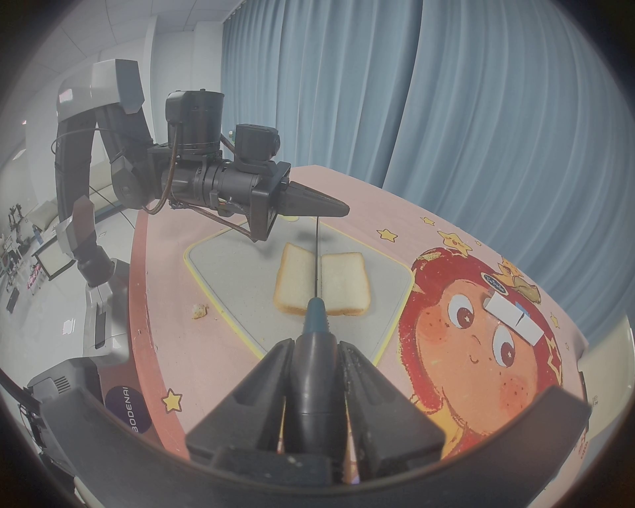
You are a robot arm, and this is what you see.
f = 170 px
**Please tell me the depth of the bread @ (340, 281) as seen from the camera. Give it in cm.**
about 17.7cm

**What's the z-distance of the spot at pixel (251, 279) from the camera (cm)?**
about 18.0cm

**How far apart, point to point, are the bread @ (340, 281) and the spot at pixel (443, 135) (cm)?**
about 88.8cm

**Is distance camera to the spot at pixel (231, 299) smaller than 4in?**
no

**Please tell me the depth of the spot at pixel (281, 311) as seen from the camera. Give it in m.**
about 0.156m

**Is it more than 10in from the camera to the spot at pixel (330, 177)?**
yes

